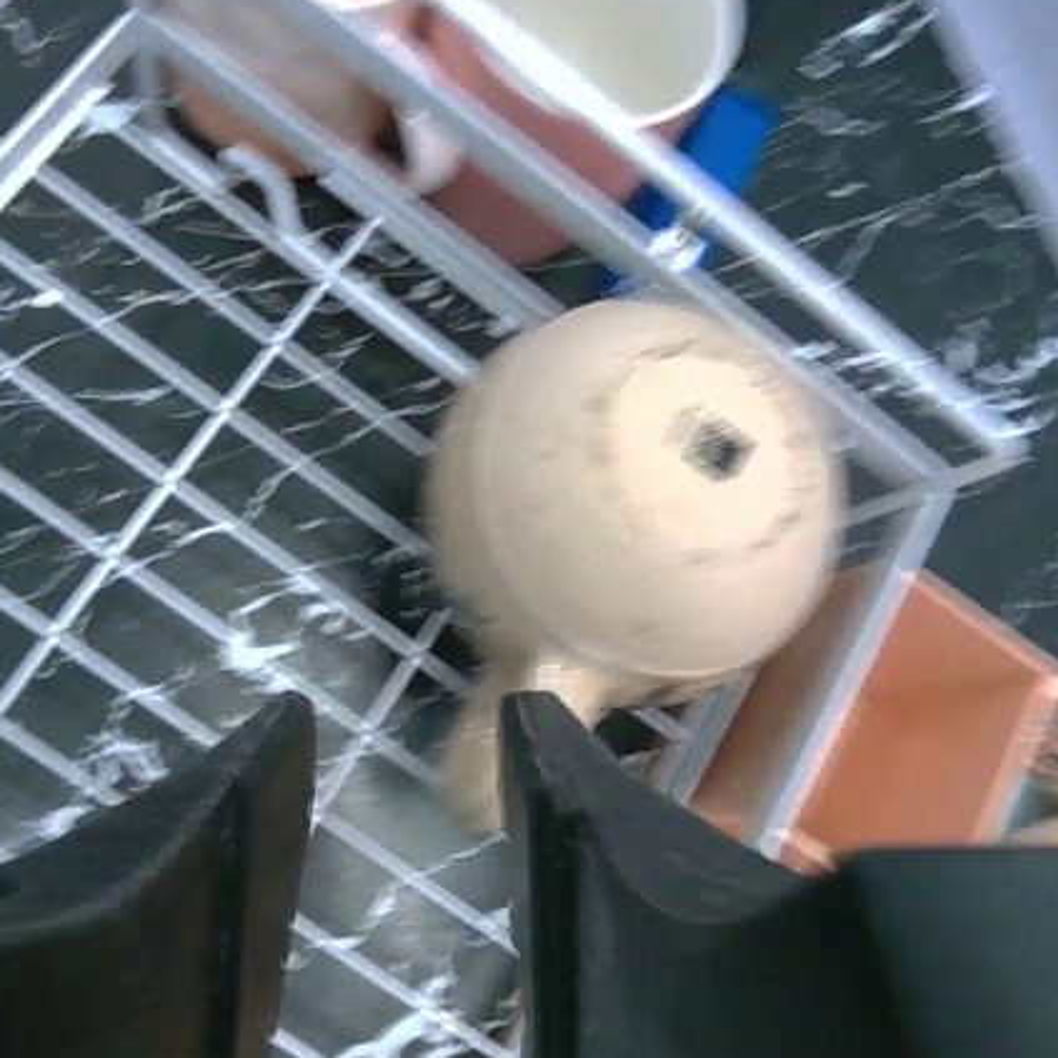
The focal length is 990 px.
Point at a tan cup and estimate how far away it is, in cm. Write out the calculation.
Pixel: (636, 476)
Edge pixels: (484, 365), (691, 696)
Apparent size = √((691 − 484)² + (696 − 365)²) = 390 px
Real size ≈ 9.1 cm
Depth = focal length × real size ÷ apparent size = 990 × 9.1 ÷ 390 = 23.1 cm
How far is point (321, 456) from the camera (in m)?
0.33
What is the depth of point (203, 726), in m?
0.31
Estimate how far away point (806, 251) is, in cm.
39.1
